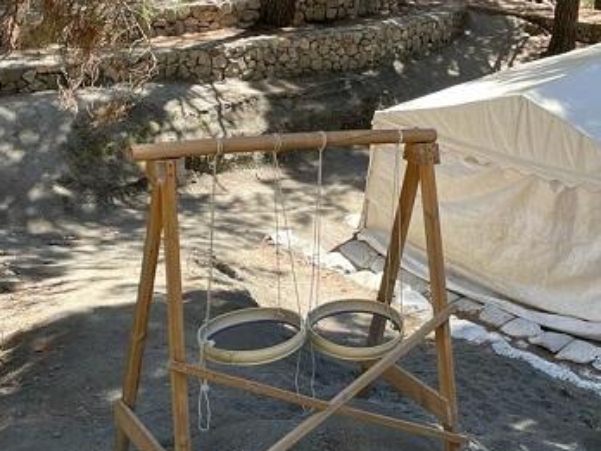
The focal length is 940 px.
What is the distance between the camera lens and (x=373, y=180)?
8389 mm

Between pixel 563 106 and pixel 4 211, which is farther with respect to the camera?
pixel 4 211

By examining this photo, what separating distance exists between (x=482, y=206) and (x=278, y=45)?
5.01 metres

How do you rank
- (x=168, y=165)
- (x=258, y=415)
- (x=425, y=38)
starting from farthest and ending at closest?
(x=425, y=38) > (x=258, y=415) > (x=168, y=165)

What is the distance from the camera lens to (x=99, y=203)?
928cm

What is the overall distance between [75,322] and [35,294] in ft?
2.83

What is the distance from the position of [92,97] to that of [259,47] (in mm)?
2575

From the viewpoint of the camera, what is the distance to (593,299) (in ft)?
23.0

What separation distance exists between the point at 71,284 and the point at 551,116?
366cm

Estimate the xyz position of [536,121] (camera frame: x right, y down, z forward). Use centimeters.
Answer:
(179, -79, 699)

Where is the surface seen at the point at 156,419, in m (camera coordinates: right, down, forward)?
(-0.65, 0.88, 4.36)

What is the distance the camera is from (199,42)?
11448mm

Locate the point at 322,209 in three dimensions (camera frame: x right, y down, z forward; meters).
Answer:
(0.22, -0.16, 9.36)

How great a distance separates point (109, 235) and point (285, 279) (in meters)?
1.81

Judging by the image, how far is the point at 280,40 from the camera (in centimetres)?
1172

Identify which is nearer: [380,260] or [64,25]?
[64,25]

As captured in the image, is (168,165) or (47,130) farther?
(47,130)

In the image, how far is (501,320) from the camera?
285 inches

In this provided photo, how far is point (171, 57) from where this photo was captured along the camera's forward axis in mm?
10900

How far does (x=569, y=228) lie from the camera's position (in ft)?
23.1

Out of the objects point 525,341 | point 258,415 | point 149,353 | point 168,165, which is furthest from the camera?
point 525,341

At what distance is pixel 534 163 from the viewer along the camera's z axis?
7.07m

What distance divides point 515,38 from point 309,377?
34.3 feet
